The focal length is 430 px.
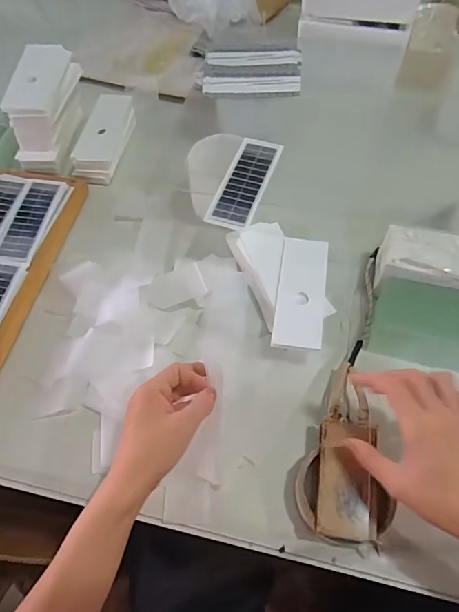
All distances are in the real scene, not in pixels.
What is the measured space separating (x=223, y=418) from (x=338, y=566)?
167 mm

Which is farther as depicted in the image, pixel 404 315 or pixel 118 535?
pixel 404 315

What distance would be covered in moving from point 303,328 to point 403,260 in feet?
0.444

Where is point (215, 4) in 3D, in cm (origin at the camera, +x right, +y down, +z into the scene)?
(-2.6, -55.0, 77.8)

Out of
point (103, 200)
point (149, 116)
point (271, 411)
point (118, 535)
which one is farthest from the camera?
point (149, 116)

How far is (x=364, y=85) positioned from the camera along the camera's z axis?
0.685m

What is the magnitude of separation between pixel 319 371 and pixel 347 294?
111mm

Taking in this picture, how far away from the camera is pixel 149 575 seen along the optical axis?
21.97 inches

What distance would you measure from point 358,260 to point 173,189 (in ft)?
0.934

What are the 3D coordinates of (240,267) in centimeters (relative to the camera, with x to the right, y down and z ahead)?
(1.4, -5.0, 55.3)

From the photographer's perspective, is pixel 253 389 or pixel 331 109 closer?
pixel 253 389

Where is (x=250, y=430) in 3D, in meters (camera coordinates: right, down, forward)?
(0.022, 0.128, 0.439)

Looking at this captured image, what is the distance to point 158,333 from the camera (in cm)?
48.7

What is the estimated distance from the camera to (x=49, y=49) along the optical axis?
2.086ft

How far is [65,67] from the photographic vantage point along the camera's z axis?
0.632 m

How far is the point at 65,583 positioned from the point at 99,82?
2.369 ft

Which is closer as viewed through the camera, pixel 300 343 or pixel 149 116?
pixel 300 343

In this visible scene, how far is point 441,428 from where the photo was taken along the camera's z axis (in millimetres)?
334

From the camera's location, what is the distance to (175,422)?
371 mm

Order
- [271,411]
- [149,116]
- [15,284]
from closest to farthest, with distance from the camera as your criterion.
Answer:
[271,411] → [15,284] → [149,116]

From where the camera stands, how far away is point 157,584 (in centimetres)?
54.7

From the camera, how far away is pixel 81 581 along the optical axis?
1.063 feet

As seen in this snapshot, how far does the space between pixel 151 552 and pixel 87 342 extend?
0.309 meters
